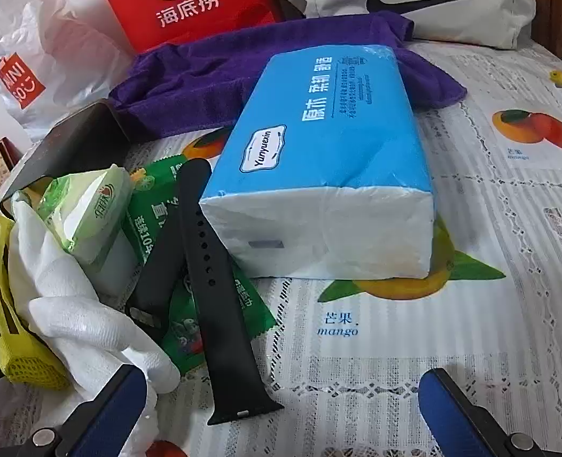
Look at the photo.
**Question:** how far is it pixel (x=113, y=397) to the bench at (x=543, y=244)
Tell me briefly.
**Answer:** The distance is about 19.8 centimeters.

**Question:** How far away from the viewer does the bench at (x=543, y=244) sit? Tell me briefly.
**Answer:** Estimated at 13.2 centimeters.

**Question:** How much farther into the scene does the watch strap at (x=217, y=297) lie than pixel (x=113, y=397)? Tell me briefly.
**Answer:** Depth difference is 6.1 centimeters.

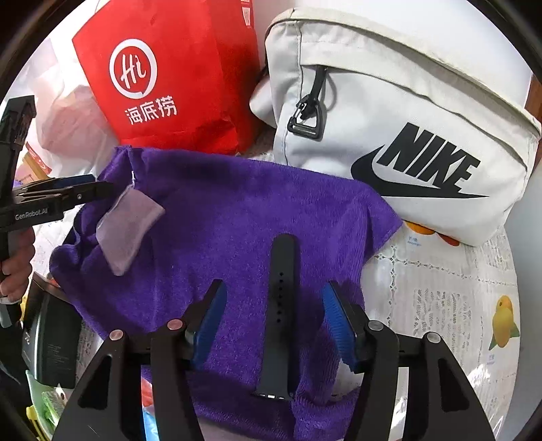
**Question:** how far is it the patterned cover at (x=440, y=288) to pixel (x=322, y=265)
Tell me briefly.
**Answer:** The distance is about 12.5 centimeters.

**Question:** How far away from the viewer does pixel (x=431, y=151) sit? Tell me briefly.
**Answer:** Estimated at 12.2 centimeters.

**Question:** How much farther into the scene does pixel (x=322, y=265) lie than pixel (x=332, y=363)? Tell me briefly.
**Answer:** Depth difference is 5.6 centimeters.

